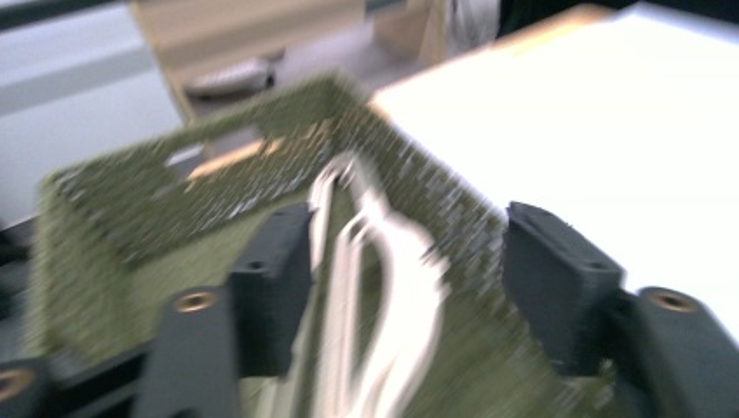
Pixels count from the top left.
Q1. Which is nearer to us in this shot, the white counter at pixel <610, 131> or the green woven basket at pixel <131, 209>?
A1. the green woven basket

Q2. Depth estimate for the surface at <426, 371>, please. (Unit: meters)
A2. around 0.276 m

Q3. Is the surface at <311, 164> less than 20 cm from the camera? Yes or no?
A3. no

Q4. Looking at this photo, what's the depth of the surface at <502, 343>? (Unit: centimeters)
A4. around 28.3 cm

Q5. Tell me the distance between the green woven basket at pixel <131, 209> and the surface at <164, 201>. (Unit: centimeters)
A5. around 2.8 cm

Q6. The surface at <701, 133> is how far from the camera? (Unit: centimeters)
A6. around 43.3 cm

